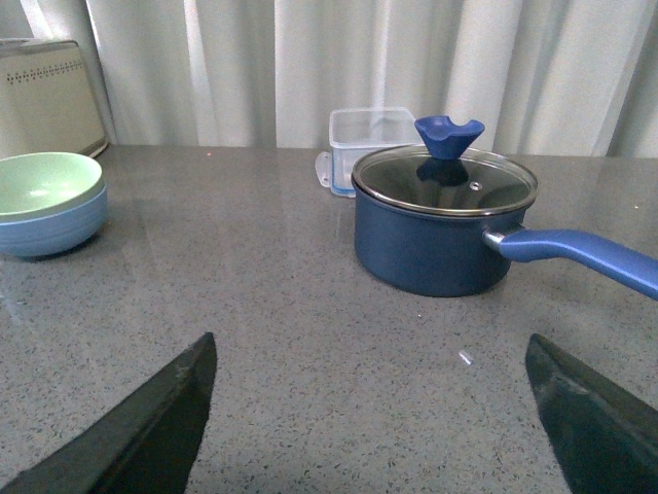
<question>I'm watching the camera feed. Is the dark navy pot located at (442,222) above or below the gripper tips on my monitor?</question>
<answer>Above.</answer>
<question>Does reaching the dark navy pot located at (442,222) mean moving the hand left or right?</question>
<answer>Right.</answer>
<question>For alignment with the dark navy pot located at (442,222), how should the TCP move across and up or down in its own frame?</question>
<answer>82 mm right and 75 mm down.</answer>
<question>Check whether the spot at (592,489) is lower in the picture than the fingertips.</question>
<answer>Yes.</answer>
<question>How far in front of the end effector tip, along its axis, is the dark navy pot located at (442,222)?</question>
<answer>Approximately 222 mm.</answer>
